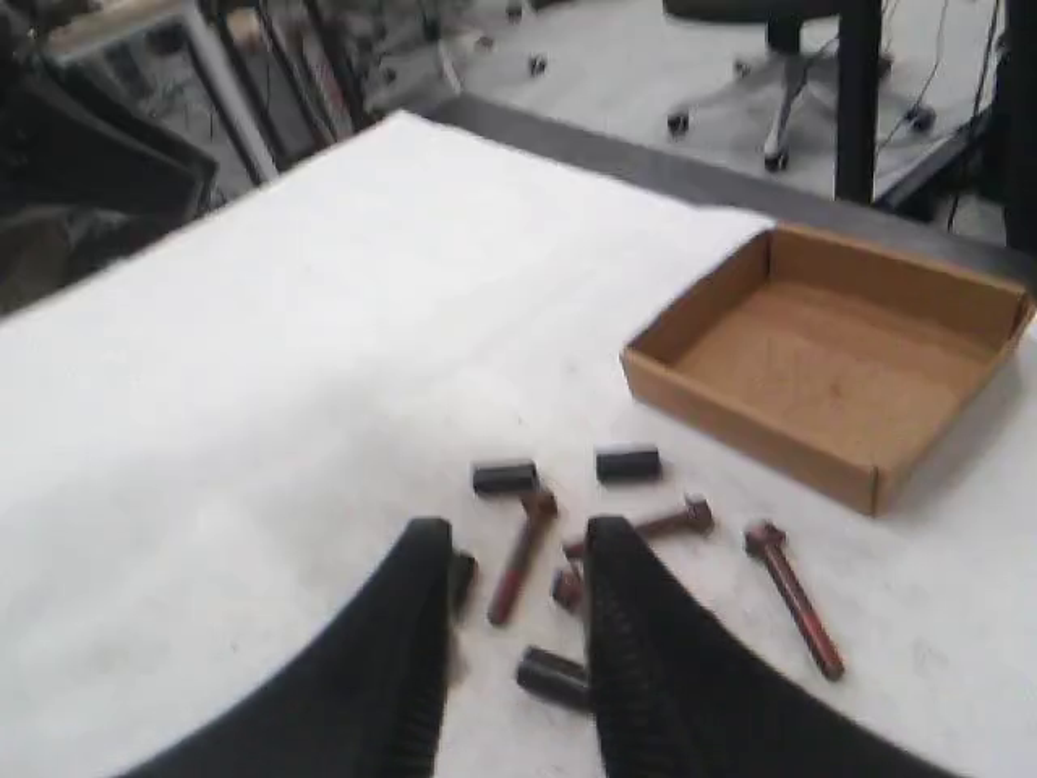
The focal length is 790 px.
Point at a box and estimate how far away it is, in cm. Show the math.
Location: (746, 425)
Edges: (702, 279), (963, 410)
Apparent size = √((963 − 702)² + (410 − 279)²) = 292 px
Physical size ≈ 17.0 cm
Depth = focal length × physical size ÷ apparent size = 790 × 17.0 ÷ 292 = 46.0 cm
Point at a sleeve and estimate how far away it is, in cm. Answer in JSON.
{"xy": [627, 464], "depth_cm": 43.3}
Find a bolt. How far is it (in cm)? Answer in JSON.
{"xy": [519, 553], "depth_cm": 41.0}
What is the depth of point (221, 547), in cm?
46.6
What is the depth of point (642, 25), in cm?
277.6
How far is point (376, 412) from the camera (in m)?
0.524
